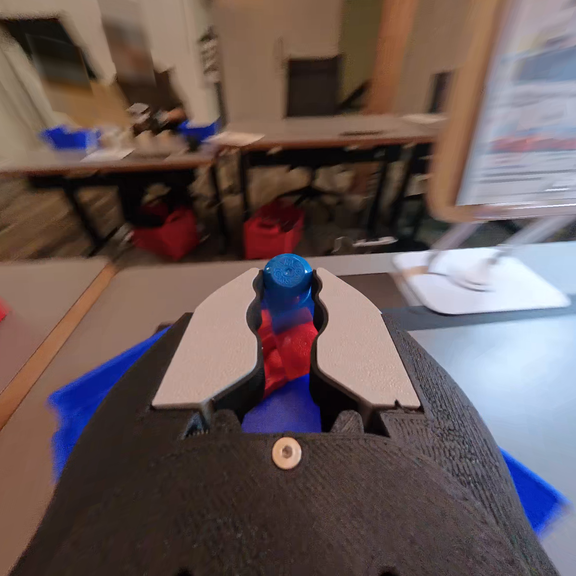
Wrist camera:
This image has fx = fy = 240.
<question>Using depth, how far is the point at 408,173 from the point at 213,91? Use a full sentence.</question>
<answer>The point at 408,173 and the point at 213,91 sit about 3.15 m from each other.</answer>
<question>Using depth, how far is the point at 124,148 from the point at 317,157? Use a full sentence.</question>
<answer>The point at 124,148 and the point at 317,157 sit about 1.21 m from each other.</answer>
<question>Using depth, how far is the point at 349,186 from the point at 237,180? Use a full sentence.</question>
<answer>The point at 349,186 and the point at 237,180 sit about 1.33 m from each other.</answer>
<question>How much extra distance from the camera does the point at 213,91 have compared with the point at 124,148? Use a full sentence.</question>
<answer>The extra depth of the point at 213,91 over the point at 124,148 is 1.87 m.</answer>
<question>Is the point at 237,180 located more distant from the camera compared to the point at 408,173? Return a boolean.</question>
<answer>True</answer>
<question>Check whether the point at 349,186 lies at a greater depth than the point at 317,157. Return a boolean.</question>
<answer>True</answer>
